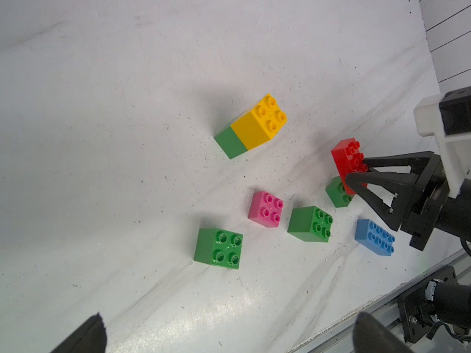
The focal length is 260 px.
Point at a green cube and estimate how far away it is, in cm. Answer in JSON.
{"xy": [217, 243], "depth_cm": 23.7}
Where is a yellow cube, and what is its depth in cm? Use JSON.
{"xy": [261, 123], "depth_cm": 23.6}
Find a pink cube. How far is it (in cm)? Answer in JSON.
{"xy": [266, 210], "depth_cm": 29.1}
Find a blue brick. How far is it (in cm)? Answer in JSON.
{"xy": [370, 236], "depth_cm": 37.5}
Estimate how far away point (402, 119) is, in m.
0.519
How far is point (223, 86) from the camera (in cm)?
31.6
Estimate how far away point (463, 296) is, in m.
0.407
